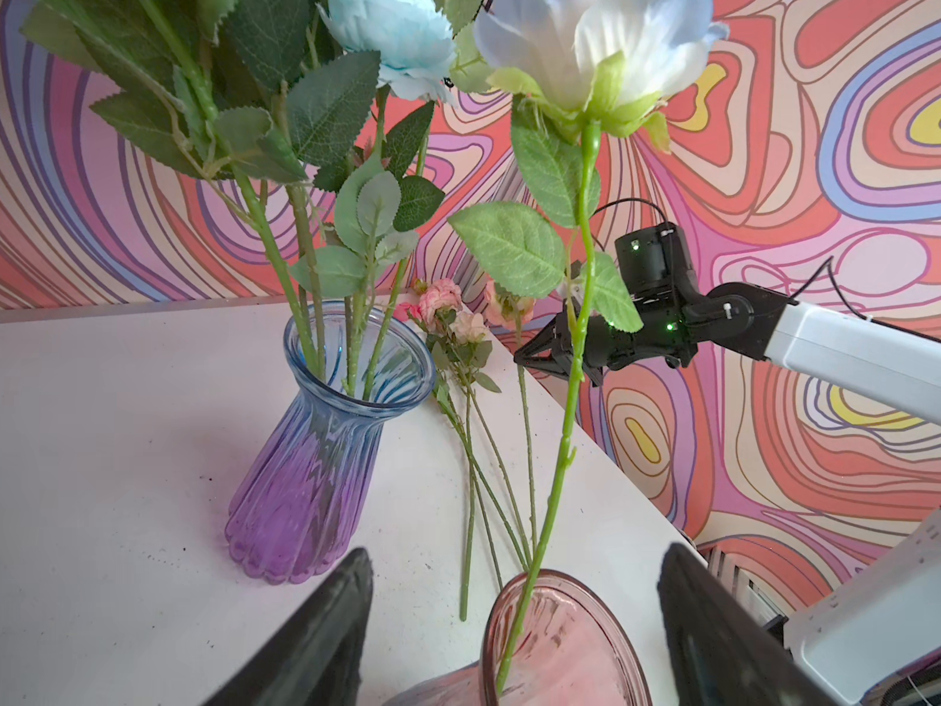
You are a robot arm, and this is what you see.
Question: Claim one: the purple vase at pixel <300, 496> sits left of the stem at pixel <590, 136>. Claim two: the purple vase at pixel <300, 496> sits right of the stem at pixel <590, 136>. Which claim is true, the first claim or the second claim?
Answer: The first claim.

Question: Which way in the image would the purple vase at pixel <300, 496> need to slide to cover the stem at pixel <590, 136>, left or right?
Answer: Right.

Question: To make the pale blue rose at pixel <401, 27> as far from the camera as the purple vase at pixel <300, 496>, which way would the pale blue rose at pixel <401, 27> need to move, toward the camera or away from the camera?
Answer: Away from the camera.

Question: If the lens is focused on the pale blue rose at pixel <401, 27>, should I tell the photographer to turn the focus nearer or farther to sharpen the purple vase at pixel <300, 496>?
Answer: Farther.

